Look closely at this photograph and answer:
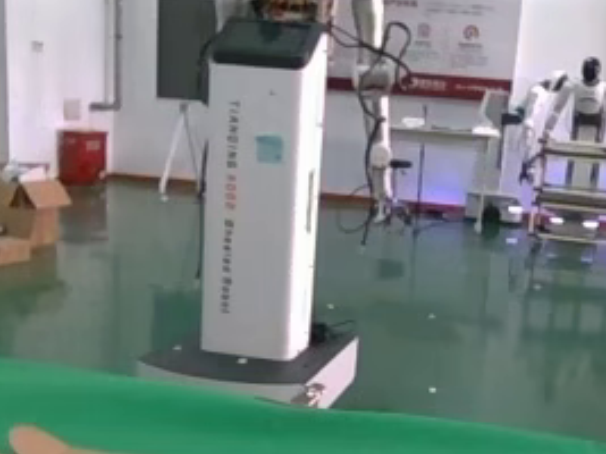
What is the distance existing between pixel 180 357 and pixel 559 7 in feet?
15.457

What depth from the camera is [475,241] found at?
595.5 cm

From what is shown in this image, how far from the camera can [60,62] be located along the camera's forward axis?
7020mm

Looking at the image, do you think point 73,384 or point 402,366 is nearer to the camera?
point 73,384

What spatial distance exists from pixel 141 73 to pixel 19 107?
0.994 metres

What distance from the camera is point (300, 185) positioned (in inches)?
101.50

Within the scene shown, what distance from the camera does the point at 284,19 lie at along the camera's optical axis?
8.788ft

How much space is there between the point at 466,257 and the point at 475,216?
3.353 feet

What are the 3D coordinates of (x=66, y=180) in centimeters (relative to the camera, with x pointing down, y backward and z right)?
(-33.2, -715.2, -178.2)

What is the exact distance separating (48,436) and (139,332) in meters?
3.201

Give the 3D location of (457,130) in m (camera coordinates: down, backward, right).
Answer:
(-0.682, -6.440, 1.112)

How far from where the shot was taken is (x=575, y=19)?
6358 millimetres

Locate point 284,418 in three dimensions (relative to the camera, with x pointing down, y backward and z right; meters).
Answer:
(0.169, -0.780, -0.016)

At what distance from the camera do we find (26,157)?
683.6 centimetres

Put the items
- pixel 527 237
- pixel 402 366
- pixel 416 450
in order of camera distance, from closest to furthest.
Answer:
1. pixel 416 450
2. pixel 402 366
3. pixel 527 237

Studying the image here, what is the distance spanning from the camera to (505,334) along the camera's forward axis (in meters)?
3.955

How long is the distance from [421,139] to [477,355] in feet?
10.164

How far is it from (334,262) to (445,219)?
1553 mm

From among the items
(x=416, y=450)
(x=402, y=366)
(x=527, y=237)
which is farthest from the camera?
(x=527, y=237)

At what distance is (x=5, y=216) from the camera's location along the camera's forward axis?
17.142 ft

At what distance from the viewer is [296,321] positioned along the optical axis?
2.693 meters

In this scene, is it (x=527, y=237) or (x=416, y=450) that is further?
(x=527, y=237)
